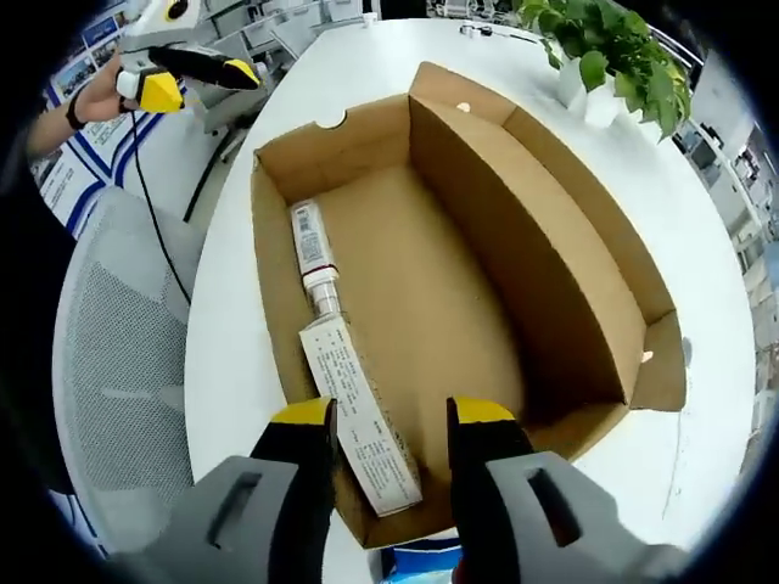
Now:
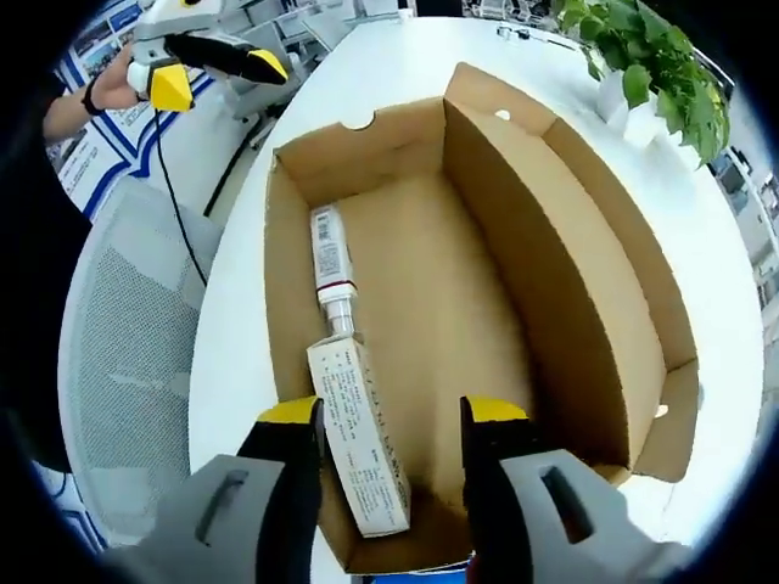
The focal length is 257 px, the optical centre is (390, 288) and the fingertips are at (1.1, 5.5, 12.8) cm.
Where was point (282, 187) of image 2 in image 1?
[264, 184]
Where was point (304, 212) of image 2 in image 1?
[284, 207]
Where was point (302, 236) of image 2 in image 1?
[284, 229]
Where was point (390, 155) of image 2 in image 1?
[362, 150]
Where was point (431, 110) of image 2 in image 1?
[397, 106]
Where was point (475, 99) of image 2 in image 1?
[438, 94]
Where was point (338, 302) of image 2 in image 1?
[323, 285]
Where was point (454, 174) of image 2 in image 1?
[421, 164]
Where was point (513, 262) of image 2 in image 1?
[484, 239]
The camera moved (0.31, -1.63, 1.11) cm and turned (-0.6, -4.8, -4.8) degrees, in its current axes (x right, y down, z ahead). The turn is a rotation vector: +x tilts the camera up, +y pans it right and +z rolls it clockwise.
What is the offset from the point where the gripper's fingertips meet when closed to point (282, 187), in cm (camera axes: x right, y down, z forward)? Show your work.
In image 1: (264, 184)
Lens distortion: too large to triangulate
Depth ~ 17.7 cm
Right of the camera ~ -8.4 cm
Down from the camera ~ -7.8 cm
From the fingertips = (right, down, depth) - fingertips = (-8.4, -7.8, 17.7) - (1.1, 5.5, 12.8) = (-9.5, -13.3, 4.9) cm
Between the fingers? no
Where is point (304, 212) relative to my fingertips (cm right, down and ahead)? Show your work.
In image 1: (284, 207)
Lens distortion: too large to triangulate
Depth ~ 21.7 cm
Right of the camera ~ -7.8 cm
Down from the camera ~ -6.9 cm
From the fingertips = (right, down, depth) - fingertips = (-7.8, -6.9, 21.7) - (1.1, 5.5, 12.8) = (-8.9, -12.4, 8.9) cm
Between the fingers? no
